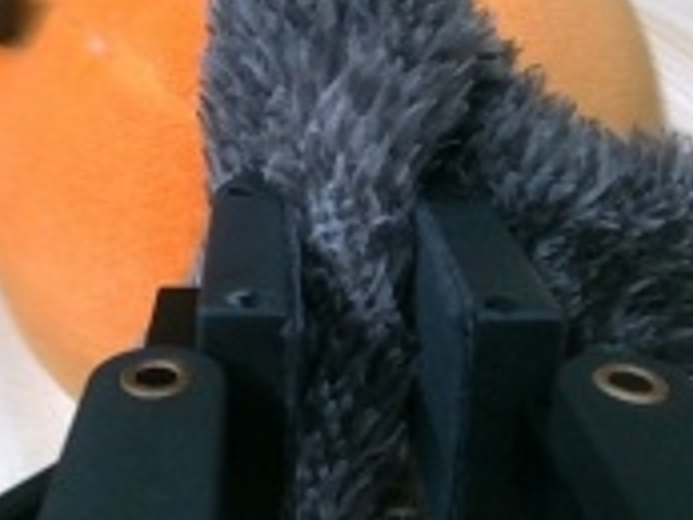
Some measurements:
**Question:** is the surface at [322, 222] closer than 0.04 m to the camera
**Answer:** No

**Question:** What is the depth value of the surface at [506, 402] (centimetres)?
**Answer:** 7.4 cm

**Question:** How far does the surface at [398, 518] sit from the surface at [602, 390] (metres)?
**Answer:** 0.028 m

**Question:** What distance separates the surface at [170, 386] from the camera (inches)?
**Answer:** 2.6 in

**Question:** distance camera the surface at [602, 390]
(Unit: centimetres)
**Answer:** 7.0 cm

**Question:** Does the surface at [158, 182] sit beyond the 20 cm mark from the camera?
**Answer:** No

